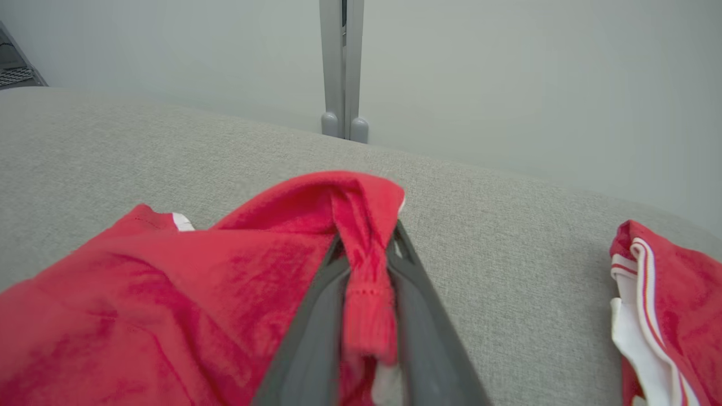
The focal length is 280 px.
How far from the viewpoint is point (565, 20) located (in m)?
0.398

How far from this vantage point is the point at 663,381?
0.139 metres

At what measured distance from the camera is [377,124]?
612 millimetres

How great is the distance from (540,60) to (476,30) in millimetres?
115

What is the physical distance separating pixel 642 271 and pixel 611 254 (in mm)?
28

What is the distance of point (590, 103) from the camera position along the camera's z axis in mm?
464

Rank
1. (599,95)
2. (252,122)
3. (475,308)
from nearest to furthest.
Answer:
(475,308), (252,122), (599,95)

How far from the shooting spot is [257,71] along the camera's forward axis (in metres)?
0.604

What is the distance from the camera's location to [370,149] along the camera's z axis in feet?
1.059

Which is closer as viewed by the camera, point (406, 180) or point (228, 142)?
point (406, 180)

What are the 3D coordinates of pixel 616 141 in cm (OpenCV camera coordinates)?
(46.6, -11.1, 49.3)

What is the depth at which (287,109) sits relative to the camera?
65.1 cm

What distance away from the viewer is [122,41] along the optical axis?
643 millimetres

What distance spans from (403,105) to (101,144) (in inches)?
18.72

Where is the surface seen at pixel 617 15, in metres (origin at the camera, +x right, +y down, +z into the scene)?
(0.366, -0.267, 0.375)

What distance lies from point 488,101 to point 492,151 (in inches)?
4.34

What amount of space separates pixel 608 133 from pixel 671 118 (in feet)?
0.294

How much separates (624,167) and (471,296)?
1.821 feet

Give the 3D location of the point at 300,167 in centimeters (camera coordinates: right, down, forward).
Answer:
(-6.1, -3.5, 28.2)

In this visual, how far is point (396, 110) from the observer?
57.5cm

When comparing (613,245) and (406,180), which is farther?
(406,180)

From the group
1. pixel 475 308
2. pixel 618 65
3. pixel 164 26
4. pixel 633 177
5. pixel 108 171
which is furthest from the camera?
pixel 164 26
